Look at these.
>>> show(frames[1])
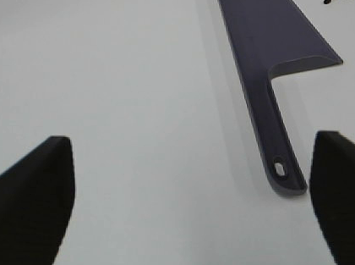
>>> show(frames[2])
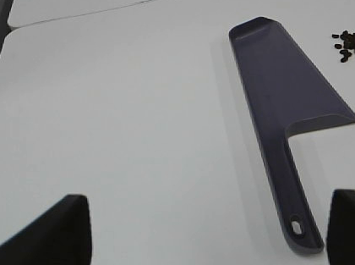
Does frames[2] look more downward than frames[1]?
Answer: no
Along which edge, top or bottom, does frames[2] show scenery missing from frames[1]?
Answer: top
